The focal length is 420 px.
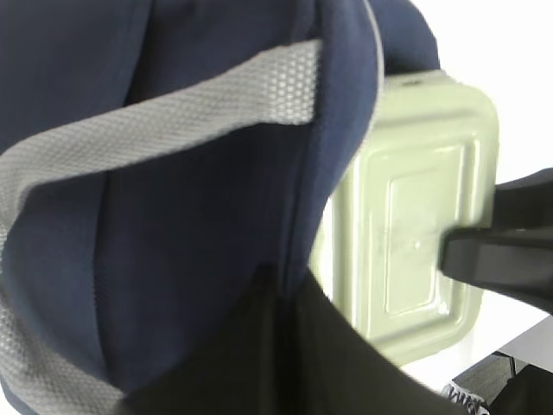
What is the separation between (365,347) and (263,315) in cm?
2.2

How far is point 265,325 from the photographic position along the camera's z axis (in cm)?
8.4

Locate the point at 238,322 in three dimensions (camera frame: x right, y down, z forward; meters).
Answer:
(-0.008, 0.026, 0.084)

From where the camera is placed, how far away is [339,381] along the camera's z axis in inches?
2.54

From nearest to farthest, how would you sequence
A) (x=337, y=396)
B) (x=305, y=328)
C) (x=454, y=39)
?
(x=337, y=396), (x=305, y=328), (x=454, y=39)

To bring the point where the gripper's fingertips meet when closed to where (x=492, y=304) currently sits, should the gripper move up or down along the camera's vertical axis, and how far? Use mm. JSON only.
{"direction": "down", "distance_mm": 113}

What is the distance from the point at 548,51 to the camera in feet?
2.023

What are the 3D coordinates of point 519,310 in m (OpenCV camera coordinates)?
(0.336, 0.163, 0.593)

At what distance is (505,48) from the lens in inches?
22.02

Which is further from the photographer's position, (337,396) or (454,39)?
(454,39)

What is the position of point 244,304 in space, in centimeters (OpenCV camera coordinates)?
(-0.7, 2.4, 9.2)

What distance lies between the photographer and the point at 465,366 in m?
0.525

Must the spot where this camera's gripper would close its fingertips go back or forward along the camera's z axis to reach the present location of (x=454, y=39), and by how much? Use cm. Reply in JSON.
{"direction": "forward", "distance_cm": 38.7}

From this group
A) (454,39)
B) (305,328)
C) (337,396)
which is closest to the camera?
(337,396)

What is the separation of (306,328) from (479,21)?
1.837 feet

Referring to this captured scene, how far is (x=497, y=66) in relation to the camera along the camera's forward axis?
1.811 ft

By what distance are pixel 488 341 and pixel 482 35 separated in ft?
1.268

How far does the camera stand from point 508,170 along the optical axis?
1.876ft

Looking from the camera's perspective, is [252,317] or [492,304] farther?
[492,304]

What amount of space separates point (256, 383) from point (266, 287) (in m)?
0.038

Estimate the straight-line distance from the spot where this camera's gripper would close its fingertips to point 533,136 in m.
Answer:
0.616

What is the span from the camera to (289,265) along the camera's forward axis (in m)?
0.104

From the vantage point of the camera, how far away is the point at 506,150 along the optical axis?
0.569 m

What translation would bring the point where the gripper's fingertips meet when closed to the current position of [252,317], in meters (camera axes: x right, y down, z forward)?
(-0.007, -0.006, -0.034)

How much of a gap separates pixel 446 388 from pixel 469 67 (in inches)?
15.30
